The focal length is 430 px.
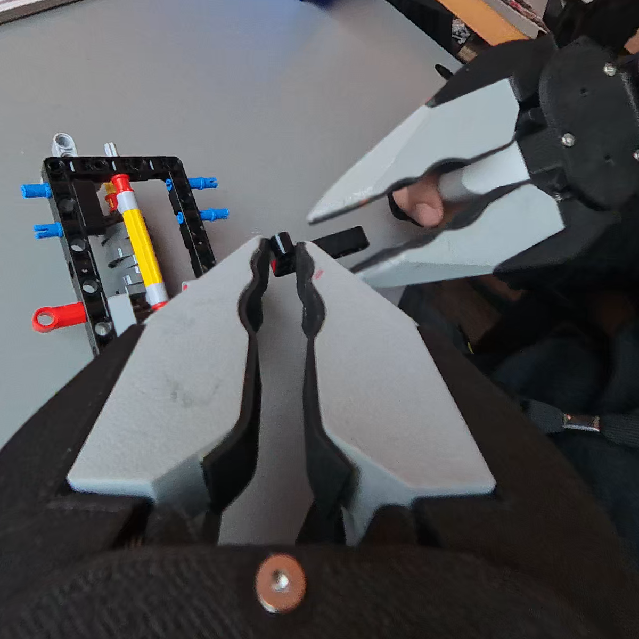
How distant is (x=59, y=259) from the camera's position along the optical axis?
17.5 cm

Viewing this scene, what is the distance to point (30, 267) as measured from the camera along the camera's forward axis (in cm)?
16.7

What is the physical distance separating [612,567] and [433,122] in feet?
0.488

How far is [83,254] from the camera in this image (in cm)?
14.7

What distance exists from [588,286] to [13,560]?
1.511 ft

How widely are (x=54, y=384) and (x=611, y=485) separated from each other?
249mm

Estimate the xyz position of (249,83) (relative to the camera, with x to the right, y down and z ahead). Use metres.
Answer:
(-0.054, -0.180, 0.306)

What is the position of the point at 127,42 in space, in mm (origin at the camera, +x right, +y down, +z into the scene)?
(-128, -185, 259)

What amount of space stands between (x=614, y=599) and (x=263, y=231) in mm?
217

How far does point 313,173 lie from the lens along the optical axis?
0.294m

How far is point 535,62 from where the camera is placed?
7.10 inches

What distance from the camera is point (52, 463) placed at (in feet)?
0.215

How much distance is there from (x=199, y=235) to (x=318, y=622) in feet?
0.509

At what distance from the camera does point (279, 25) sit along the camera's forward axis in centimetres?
37.3

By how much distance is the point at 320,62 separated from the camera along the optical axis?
379 mm

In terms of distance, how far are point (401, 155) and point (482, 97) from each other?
0.046m

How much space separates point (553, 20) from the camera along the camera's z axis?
232.0 centimetres

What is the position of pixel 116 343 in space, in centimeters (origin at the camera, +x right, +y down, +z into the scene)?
(-4.3, 0.4, 8.8)
